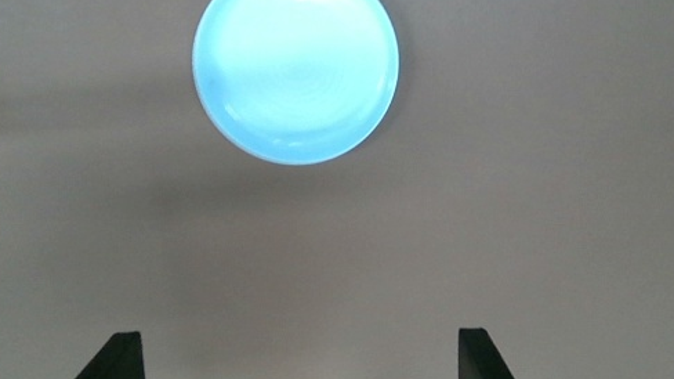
how far left right up down to get on the pale blue plate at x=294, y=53
I need it in m. A rough figure will do. Answer in JSON. Use signs: + is right and down.
Answer: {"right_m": -0.02, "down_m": -0.11}
how far do I still have to push forward to be even with the pale blue plate
I need it in m. A rough figure will do. Answer in JSON.
Answer: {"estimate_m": 0.35}
